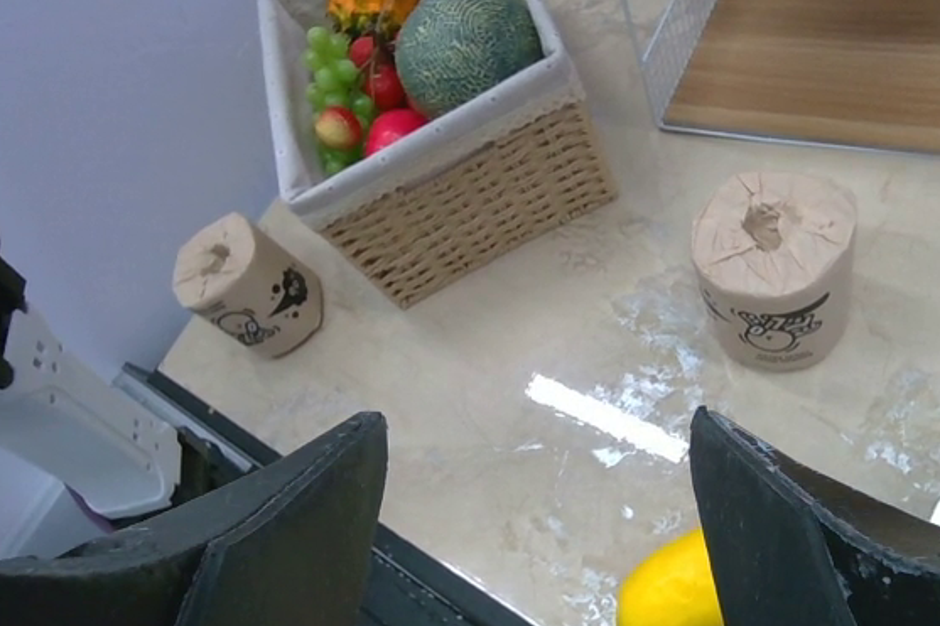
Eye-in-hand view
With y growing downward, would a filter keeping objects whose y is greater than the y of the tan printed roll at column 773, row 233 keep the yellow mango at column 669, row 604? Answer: yes
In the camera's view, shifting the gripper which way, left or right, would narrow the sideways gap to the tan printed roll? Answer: right
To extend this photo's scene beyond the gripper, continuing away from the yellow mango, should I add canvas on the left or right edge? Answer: left
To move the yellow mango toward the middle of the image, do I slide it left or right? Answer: left
